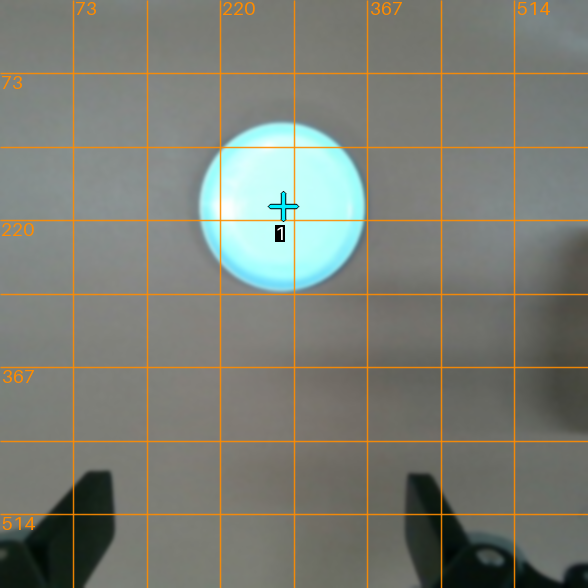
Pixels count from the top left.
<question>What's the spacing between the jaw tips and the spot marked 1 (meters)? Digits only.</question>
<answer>0.446</answer>
